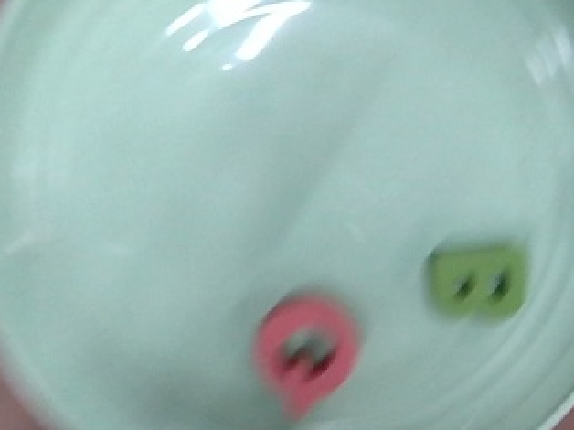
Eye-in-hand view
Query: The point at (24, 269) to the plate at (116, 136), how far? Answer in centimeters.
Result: 4.6 cm
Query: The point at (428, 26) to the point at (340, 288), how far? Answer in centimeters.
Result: 8.4 cm
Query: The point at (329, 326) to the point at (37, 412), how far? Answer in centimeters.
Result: 9.9 cm
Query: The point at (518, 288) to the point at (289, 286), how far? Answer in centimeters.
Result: 7.3 cm
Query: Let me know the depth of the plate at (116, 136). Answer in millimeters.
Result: 212 mm
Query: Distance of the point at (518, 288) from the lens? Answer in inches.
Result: 8.7 in
